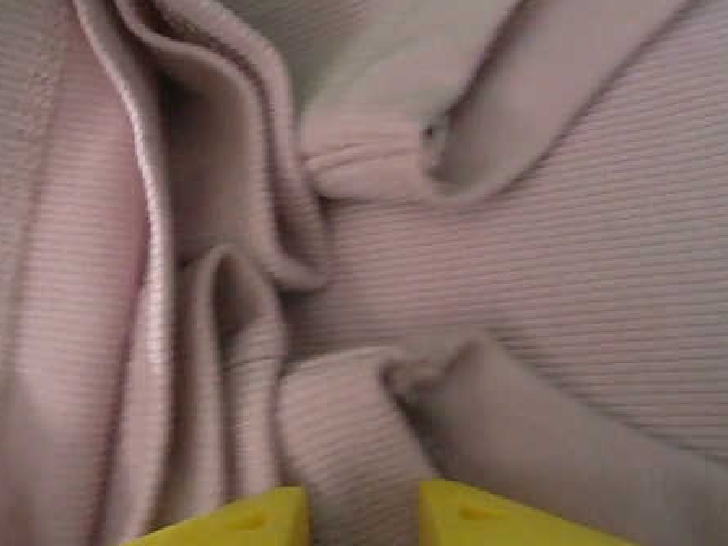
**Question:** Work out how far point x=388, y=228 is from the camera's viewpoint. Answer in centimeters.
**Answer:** 12.0 centimetres

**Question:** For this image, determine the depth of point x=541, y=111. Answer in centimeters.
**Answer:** 11.3 centimetres

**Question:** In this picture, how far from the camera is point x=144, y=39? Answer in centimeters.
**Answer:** 10.9 centimetres

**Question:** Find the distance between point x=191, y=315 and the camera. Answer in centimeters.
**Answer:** 10.7 centimetres

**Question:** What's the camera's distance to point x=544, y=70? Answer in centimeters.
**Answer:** 11.4 centimetres

